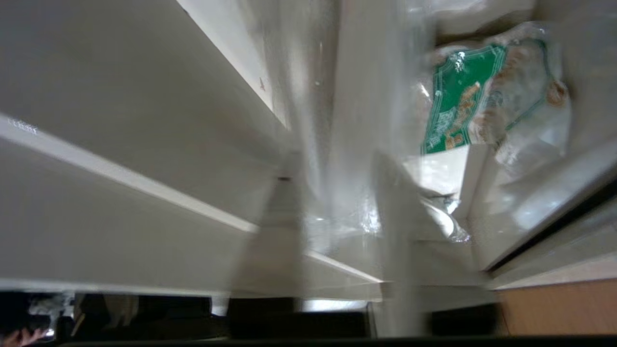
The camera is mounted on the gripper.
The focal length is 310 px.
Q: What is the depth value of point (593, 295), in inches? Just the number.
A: 26.1
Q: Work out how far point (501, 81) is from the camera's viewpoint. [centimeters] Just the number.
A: 29.9
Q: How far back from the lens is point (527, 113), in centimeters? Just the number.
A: 29.8
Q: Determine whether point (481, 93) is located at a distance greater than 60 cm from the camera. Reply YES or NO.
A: NO
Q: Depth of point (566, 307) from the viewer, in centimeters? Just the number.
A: 66.6
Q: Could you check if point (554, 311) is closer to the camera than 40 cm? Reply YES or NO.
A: NO
